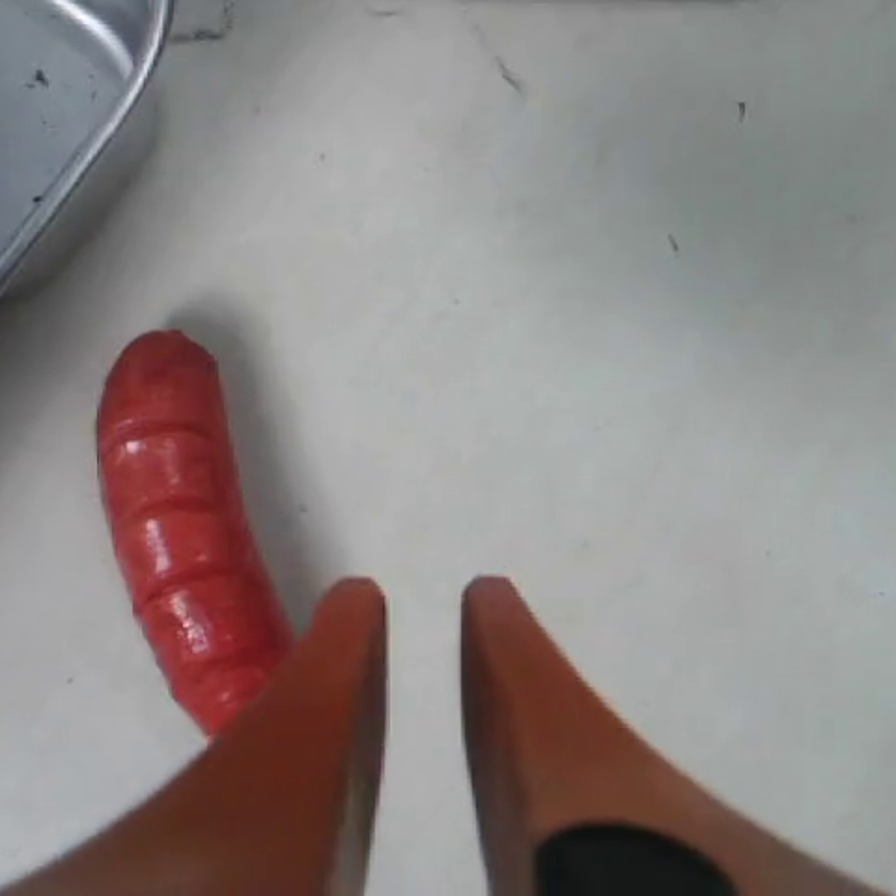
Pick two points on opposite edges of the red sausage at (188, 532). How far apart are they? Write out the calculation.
Physical size ≈ 2.6 cm
Opposite edges: (116, 552), (244, 517)
Apparent size = sqrt((244 - 116)^2 + (552 - 517)^2) = 133 px
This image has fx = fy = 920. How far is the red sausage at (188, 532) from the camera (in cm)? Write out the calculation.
Depth = focal length * physical size / apparent size = 920 * 2.6 / 133 = 18.0 cm
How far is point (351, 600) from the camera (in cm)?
10.8
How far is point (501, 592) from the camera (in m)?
0.110
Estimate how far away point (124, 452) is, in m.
0.185
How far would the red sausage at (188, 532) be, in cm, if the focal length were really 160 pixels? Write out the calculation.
Depth = focal length * physical size / apparent size = 160 * 2.6 / 133 = 3.1 cm
